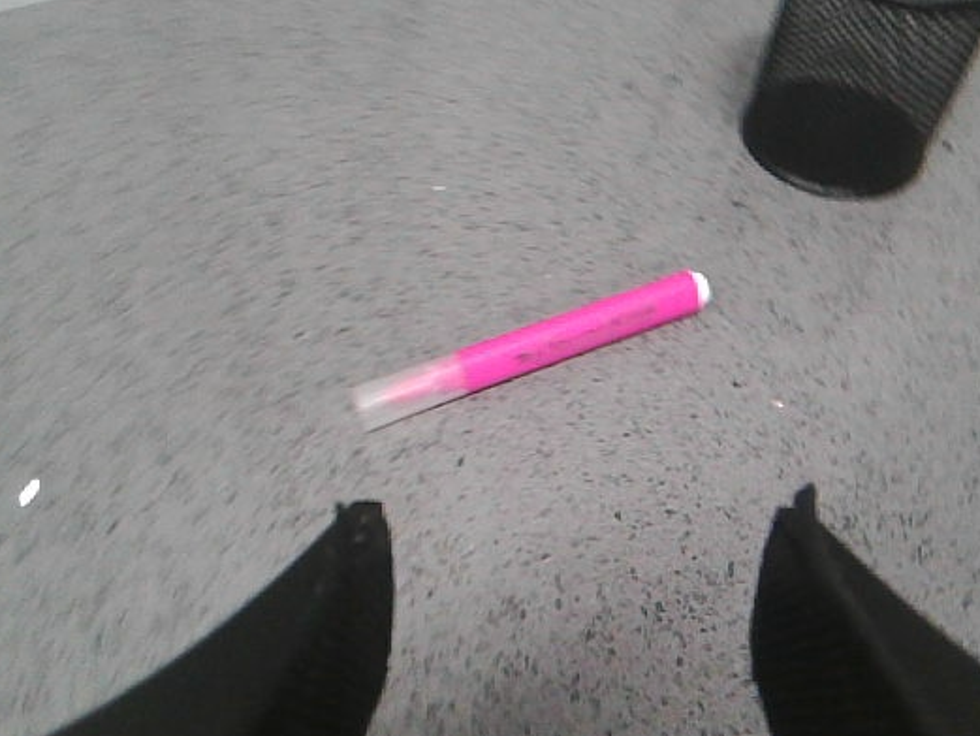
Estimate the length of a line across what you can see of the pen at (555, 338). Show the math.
Real span ~ 13.1 cm
Edges: (356, 411), (708, 283)
Span in the image = sqrt((708 - 356)**2 + (411 - 283)**2) = 375 px
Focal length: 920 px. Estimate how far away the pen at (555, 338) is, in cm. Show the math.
Distance from the camera = focal length * real span / span in the image = 920 * 13.1 / 375 = 32.1 cm
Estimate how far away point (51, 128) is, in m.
0.382
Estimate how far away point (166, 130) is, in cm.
38.7
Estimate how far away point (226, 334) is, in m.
0.323
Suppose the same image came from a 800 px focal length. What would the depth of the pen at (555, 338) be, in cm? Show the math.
Distance from the camera = focal length * real span / span in the image = 800 * 13.1 / 375 = 27.9 cm
